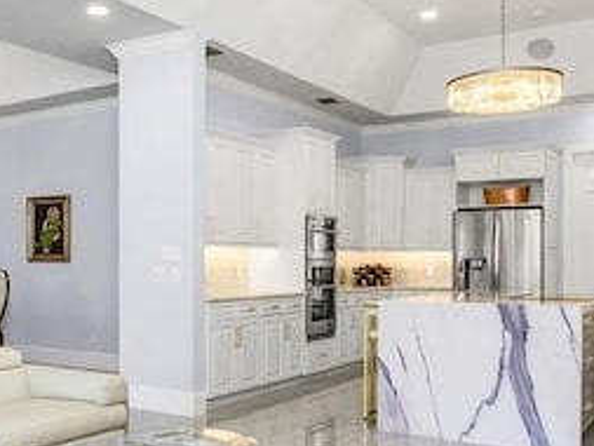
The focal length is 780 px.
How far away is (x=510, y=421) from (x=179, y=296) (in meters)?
2.54

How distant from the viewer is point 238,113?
25.9ft

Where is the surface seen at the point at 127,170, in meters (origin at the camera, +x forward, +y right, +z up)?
(6.53, -1.44, 0.45)

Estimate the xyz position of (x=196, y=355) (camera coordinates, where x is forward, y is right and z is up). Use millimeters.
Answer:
(6217, -816, -1067)

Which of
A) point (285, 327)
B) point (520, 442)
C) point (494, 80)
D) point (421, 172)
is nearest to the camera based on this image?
point (520, 442)

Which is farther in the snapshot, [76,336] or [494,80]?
[76,336]

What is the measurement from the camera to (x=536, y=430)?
548cm

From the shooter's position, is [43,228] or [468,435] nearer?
[468,435]

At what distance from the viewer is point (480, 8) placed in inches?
318

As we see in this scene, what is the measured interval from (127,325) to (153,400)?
0.67 meters

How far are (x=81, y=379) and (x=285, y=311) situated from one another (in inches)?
136

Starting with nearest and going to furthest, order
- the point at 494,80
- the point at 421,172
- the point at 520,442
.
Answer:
the point at 520,442
the point at 494,80
the point at 421,172

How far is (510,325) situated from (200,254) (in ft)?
7.60

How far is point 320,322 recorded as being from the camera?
8.41 metres

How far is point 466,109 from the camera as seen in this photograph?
680cm

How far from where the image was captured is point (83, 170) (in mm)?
8483

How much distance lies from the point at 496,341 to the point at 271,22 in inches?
128

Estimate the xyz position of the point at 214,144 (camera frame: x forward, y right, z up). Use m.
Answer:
(7.24, -0.77, 0.72)

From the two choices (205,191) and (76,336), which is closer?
(205,191)

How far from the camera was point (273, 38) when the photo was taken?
23.3 ft

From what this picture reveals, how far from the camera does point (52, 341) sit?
8.63 metres

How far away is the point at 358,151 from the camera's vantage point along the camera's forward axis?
417 inches

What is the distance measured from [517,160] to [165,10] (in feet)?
17.0
